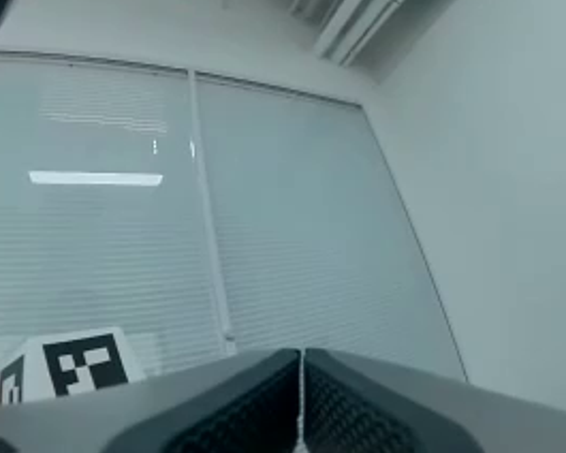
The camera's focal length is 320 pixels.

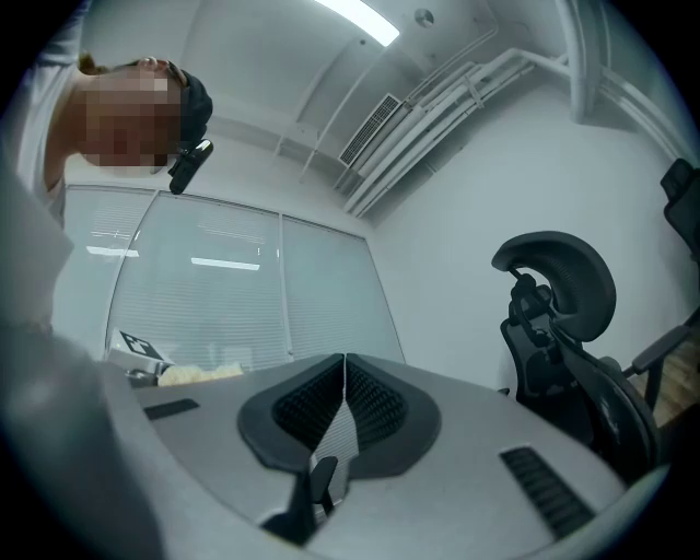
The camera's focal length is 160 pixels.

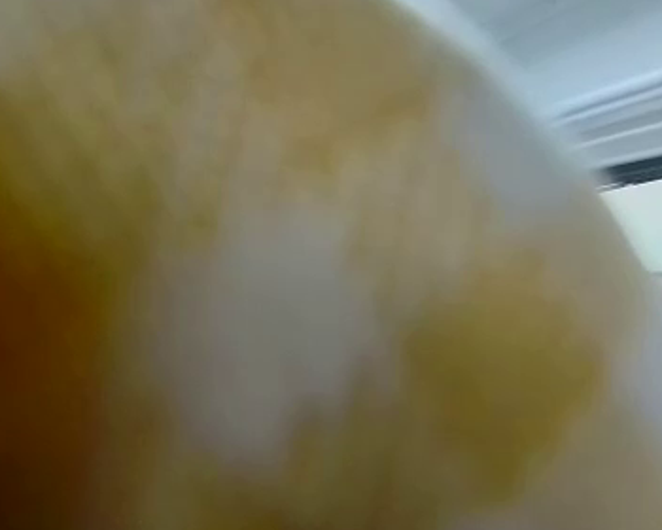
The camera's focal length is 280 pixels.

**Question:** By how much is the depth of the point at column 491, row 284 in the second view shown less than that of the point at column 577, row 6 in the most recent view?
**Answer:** 0.24 metres

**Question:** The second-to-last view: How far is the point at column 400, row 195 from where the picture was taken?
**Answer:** roughly 2.03 metres

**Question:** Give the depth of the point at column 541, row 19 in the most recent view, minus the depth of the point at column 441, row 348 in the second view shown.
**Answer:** 0.27 metres

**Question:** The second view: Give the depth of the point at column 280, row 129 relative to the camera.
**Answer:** roughly 1.44 metres

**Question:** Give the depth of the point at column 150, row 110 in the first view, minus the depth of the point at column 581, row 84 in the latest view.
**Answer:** -0.21 metres

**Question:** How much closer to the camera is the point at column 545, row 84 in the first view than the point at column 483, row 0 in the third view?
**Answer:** 0.49 metres

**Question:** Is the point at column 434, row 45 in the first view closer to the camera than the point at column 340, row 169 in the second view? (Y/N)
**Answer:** Y

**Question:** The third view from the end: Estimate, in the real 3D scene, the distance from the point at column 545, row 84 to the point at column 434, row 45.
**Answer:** roughly 0.79 metres

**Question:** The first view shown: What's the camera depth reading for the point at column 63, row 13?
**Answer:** roughly 1.24 metres

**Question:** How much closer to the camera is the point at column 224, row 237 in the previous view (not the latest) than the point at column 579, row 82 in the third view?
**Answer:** 0.46 metres

